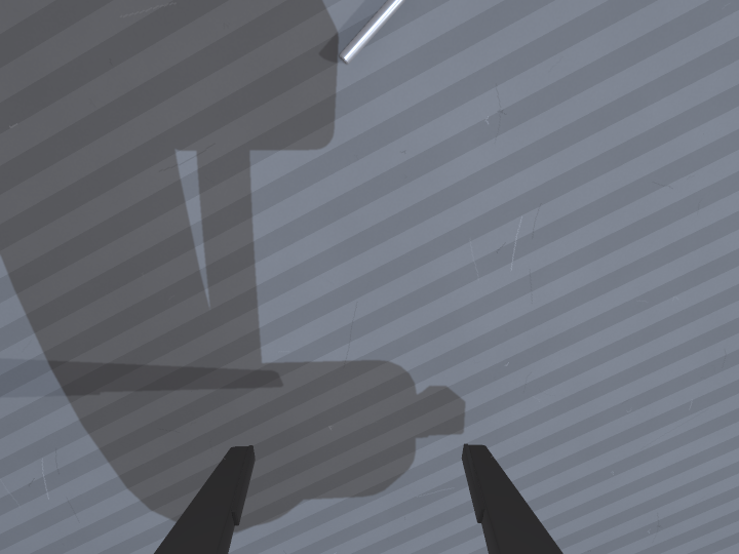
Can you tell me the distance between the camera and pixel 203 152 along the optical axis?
5.36 inches

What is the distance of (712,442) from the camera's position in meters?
0.186

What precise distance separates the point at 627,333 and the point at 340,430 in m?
0.116

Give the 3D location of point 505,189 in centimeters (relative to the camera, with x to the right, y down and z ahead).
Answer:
(4.5, -2.9, 14.6)

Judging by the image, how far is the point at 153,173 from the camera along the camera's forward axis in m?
0.137

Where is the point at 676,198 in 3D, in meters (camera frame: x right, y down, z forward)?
(0.106, -0.027, 0.151)

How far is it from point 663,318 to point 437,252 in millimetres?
91

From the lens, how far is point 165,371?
6.25 inches

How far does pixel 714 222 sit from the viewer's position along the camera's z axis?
155 millimetres

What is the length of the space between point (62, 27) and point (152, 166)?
0.139 ft

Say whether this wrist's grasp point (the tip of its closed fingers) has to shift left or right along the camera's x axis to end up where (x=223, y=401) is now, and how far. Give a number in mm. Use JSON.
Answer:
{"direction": "left", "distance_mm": 51}

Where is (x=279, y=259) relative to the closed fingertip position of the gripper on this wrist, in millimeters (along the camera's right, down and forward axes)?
(-27, -61, 10)

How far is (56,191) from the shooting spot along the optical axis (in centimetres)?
13.7

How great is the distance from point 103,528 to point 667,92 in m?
0.261

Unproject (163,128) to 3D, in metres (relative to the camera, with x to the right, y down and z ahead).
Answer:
(-0.062, -0.045, 0.133)

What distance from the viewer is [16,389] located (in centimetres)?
15.7

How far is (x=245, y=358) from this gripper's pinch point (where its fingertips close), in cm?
5.3

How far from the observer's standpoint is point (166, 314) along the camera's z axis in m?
0.152

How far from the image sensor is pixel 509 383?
17.0 centimetres

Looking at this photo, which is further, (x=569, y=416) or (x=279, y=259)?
(x=569, y=416)

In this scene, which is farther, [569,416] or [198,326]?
[569,416]

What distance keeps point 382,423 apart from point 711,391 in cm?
13.4
